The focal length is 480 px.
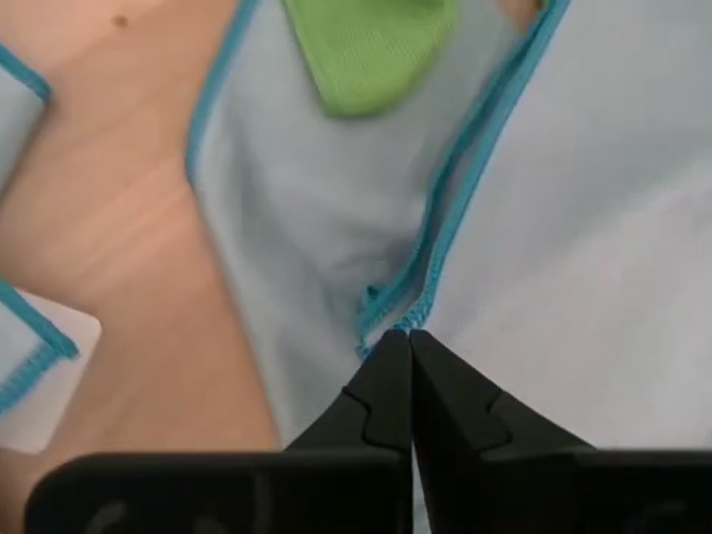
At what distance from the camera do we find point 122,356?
0.172 meters

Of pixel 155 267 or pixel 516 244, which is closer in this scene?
pixel 155 267

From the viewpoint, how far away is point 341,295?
0.639 feet

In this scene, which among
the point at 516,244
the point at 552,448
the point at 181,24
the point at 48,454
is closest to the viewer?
the point at 552,448

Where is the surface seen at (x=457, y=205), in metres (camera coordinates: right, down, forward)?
(0.044, -0.027, 0.209)

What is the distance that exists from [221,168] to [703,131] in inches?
9.76

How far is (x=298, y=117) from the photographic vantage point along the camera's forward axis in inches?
7.66

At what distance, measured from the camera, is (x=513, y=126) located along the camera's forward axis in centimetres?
22.3

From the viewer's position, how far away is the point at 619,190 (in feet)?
0.772

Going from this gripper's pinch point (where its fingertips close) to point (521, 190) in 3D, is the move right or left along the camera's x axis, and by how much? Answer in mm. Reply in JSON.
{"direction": "right", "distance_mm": 65}

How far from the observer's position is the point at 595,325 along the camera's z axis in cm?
23.0

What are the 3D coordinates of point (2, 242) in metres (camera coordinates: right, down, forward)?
(-0.120, -0.008, 0.164)

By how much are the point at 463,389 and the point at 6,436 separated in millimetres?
162

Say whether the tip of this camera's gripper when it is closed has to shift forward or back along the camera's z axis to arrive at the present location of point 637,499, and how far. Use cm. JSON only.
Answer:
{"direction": "back", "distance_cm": 7.4}

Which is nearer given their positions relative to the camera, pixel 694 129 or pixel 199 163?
pixel 199 163

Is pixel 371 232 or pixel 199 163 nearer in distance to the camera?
pixel 199 163

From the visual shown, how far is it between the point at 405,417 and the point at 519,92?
0.666 ft

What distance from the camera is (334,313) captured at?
7.55 inches

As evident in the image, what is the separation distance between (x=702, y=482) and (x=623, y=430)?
0.780ft

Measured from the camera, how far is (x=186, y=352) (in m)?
0.179

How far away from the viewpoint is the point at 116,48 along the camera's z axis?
0.179m

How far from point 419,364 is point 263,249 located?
11.2cm

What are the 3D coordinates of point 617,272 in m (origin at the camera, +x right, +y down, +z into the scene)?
(0.130, 0.003, 0.234)

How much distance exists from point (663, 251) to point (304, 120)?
192mm

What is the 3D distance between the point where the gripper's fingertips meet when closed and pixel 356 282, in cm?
9.0

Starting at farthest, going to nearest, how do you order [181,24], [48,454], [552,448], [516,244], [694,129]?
[694,129] > [516,244] > [181,24] > [48,454] > [552,448]

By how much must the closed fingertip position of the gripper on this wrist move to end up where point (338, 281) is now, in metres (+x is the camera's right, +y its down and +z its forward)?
(-0.019, -0.014, 0.086)
